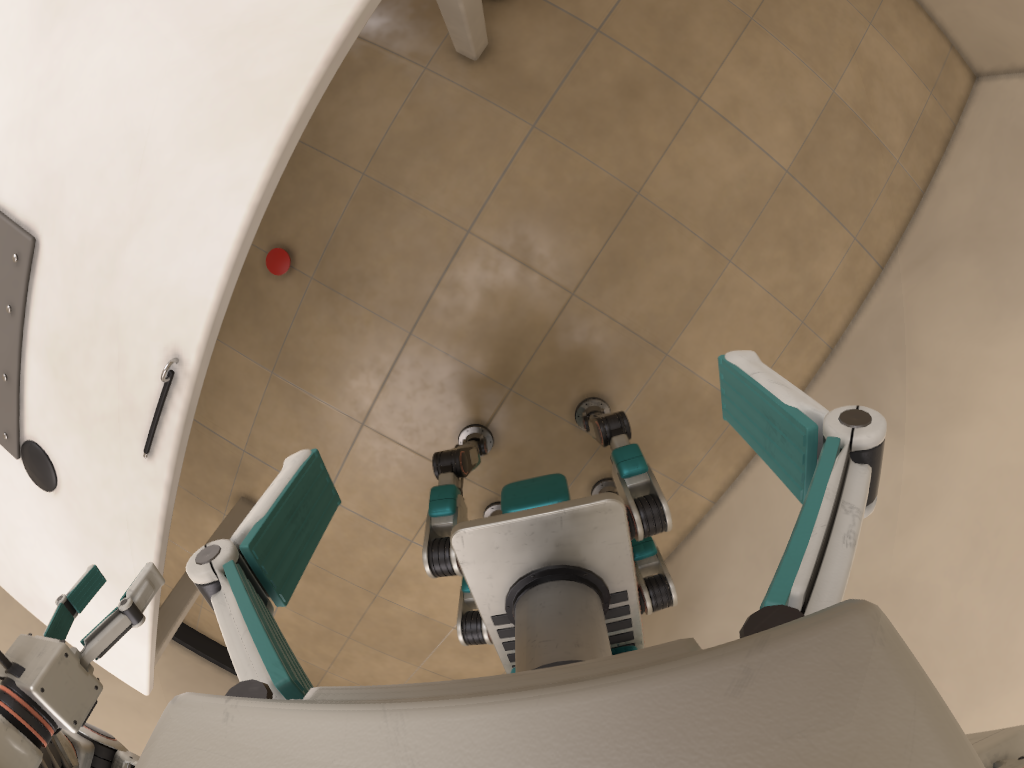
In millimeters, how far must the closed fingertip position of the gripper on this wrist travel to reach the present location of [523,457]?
1235

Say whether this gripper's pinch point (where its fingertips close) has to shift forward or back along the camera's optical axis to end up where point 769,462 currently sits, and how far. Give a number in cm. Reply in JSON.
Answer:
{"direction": "back", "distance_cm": 3.9}

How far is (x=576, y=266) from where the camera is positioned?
120.1 cm

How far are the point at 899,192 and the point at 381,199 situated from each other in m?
1.467

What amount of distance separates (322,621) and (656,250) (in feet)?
5.581

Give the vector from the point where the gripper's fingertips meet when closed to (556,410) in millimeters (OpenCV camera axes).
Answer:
(117, 54, 1169)

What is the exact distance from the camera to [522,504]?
2.863 ft

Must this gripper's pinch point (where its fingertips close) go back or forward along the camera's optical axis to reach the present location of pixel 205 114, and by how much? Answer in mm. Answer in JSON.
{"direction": "forward", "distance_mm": 226}

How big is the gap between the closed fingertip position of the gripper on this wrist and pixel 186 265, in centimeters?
47.8

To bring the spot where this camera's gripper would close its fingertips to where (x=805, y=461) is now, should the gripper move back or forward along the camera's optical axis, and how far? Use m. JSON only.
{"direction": "back", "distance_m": 0.061}

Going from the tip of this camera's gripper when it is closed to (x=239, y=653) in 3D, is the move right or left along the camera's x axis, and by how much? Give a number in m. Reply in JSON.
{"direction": "left", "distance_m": 0.063}

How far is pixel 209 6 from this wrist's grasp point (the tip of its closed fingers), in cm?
55.2

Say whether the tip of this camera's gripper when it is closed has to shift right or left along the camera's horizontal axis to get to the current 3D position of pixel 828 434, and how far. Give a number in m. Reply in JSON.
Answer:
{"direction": "right", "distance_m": 0.073}

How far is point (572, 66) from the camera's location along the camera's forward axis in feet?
3.346

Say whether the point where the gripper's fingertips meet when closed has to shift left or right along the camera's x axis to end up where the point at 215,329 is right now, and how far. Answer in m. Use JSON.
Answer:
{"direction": "left", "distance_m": 0.341}

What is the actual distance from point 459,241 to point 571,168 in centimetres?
32.3

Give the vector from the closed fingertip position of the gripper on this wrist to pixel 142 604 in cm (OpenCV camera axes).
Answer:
(-34.6, 18.8, 17.5)

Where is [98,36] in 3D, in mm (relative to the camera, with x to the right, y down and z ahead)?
(-490, -412, 345)

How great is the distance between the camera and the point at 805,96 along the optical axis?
101.8 cm

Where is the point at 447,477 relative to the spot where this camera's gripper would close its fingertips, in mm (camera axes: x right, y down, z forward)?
(-139, 180, 872)
